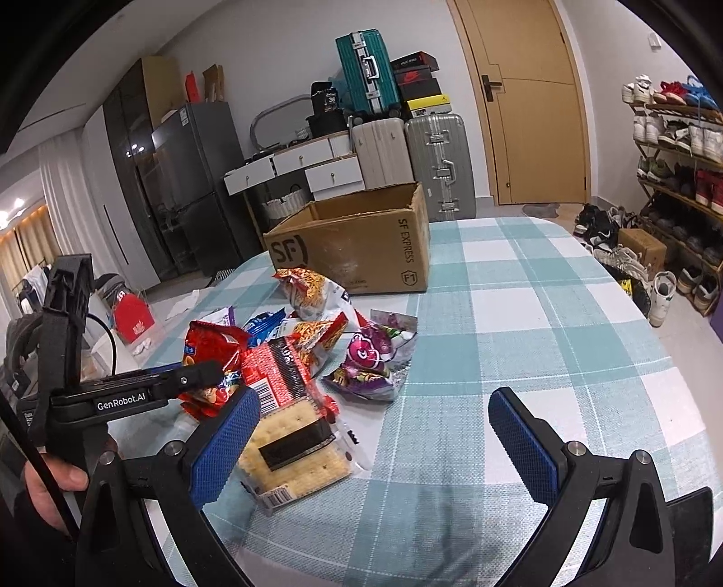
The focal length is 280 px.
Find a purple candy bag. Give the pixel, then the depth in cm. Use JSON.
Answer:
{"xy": [374, 356], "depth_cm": 24.5}

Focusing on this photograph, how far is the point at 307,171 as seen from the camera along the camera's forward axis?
184.8cm

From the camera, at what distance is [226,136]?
1.969 meters

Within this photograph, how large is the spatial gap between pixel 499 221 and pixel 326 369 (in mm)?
482

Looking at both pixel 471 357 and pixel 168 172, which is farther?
pixel 168 172

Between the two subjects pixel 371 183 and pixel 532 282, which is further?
pixel 371 183

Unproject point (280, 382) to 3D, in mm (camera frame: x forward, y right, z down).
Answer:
(221, -77, 60)

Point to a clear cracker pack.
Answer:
(294, 446)

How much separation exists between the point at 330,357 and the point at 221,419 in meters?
0.251

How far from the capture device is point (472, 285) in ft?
1.240

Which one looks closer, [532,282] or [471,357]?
[471,357]

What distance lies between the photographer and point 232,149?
207.4 centimetres

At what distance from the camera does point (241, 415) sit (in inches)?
3.55

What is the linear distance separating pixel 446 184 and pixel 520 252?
1.596 metres

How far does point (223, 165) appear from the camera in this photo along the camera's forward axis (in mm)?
2000

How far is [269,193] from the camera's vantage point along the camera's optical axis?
2.086 m

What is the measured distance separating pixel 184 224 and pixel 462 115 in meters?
2.822

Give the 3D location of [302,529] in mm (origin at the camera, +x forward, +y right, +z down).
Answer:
(165, -55, 174)

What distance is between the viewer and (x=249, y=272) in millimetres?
628
